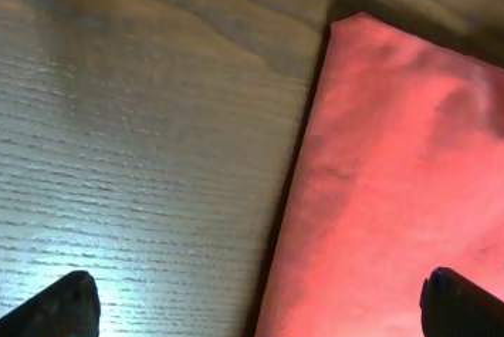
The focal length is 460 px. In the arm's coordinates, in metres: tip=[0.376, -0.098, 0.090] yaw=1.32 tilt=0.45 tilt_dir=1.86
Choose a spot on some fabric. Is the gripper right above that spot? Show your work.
Fabric: pixel (477, 172)
Going straight down, the gripper lands at: (164, 161)
Error right in the image ~ 0.122 m
Error up in the image ~ -0.006 m
Image right, in the arm's axes = (cos(yaw), sin(yaw)) = (cos(1.32), sin(1.32)) = (0.248, 0.969)
Image up, in the arm's axes = (-sin(yaw), cos(yaw)) = (-0.969, 0.248)
Move = error right * image right + error up * image up = 0.122 * (0.248, 0.969) + (-0.006) * (-0.969, 0.248) = (0.036, 0.117) m
New position = tip + move = (0.376, -0.098) + (0.036, 0.117) = (0.412, 0.019) m
Distance to move = sqrt(0.036**2 + 0.117**2) = 0.122 m
Lined up (within 0.02 m)? 0.122 >= 0.02, so no
